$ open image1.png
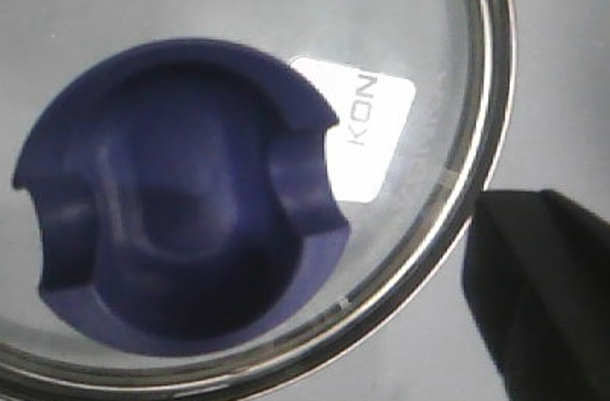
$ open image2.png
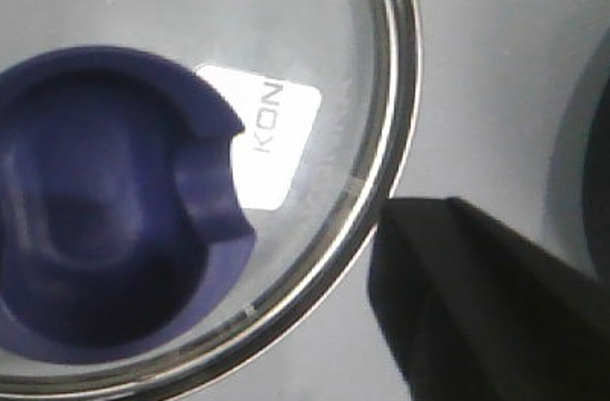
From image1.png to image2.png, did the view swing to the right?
yes
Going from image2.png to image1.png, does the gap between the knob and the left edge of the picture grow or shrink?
grow
